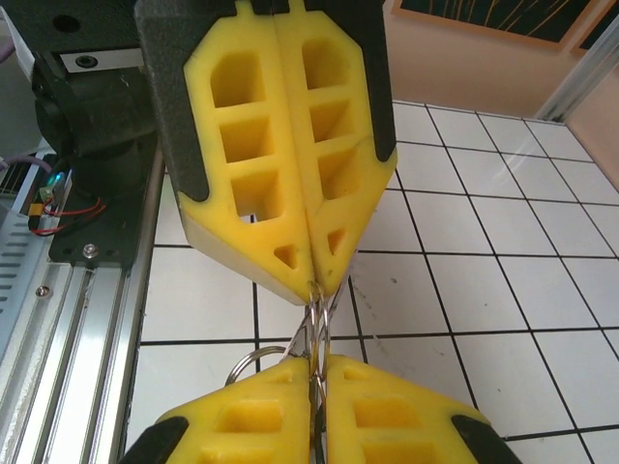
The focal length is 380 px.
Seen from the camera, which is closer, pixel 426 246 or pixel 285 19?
pixel 285 19

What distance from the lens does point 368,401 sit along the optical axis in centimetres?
7.0

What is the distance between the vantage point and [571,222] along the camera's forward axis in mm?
546

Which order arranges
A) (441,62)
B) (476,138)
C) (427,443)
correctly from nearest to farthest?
(427,443) → (476,138) → (441,62)

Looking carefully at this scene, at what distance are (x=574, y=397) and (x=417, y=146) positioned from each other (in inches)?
14.55

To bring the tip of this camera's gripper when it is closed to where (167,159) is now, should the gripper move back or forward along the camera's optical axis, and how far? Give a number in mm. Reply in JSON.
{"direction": "back", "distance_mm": 17}

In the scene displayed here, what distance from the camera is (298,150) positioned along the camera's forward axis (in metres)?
0.08

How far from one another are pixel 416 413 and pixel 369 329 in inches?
12.49

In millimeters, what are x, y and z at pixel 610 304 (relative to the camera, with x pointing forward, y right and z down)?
(468, 373, 84)

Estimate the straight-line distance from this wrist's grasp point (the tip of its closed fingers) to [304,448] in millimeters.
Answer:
37

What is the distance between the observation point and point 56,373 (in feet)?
0.96

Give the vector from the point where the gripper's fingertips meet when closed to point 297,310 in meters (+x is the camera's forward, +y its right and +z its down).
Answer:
(0.276, -0.013, 0.038)

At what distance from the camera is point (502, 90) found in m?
0.73

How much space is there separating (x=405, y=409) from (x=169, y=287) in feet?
1.05

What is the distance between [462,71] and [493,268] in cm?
40.8

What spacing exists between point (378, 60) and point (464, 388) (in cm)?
35.4

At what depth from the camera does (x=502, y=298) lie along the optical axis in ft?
1.43

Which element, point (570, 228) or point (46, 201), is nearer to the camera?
point (46, 201)

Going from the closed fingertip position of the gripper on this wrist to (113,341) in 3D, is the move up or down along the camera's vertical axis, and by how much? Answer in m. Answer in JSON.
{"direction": "down", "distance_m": 0.053}

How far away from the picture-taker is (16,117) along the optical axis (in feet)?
1.42

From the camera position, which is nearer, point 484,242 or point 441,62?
point 484,242

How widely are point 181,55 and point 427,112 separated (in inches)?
24.77

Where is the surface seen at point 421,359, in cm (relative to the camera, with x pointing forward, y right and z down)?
(36.8, 10.8, 11.9)

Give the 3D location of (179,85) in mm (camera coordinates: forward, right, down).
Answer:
(74, -25, -29)

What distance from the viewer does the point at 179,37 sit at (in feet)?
0.24

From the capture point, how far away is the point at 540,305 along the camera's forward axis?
0.44 m

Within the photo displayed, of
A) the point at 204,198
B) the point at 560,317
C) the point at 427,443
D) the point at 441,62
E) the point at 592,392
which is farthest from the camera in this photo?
the point at 441,62
